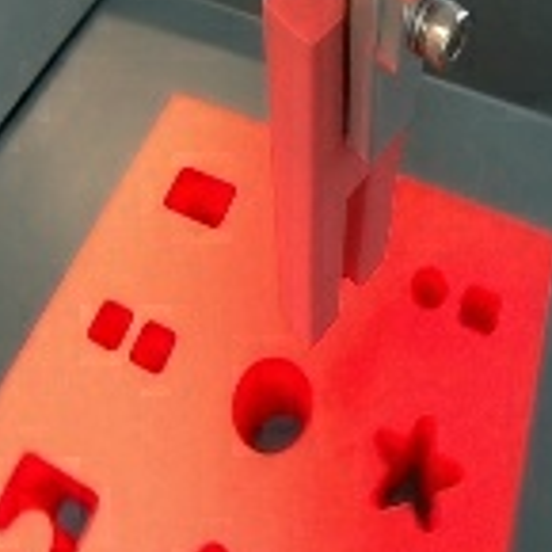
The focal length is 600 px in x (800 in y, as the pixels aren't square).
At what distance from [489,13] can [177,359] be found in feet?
0.854

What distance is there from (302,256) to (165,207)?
173 millimetres

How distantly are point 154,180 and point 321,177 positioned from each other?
204mm

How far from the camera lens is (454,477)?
255mm

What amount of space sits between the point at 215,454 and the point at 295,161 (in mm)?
149

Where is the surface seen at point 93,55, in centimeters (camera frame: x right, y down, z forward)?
(-13.9, -12.7, 45.3)

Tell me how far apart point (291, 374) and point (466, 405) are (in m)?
0.080

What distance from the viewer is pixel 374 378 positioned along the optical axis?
27.2 cm

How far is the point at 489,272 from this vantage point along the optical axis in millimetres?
289

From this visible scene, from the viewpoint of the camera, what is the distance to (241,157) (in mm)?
333

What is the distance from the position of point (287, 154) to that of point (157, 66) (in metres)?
0.327

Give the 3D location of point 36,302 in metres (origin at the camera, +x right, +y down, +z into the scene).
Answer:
(-0.143, 0.011, 0.365)

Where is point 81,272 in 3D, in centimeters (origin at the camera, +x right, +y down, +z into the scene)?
(-9.9, -0.2, 31.2)

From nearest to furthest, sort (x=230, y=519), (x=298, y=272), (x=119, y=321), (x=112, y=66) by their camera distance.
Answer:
(x=298, y=272), (x=230, y=519), (x=119, y=321), (x=112, y=66)

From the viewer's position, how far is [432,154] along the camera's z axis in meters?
0.386

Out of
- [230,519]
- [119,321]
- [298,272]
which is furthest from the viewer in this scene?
[119,321]

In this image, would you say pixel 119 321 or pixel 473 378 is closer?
pixel 473 378

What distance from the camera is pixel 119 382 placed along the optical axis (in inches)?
11.16

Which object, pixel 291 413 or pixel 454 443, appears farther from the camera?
pixel 291 413

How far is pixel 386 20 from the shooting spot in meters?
0.112

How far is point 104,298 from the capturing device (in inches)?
11.93

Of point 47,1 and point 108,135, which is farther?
point 47,1

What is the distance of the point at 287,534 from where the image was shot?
0.248 meters
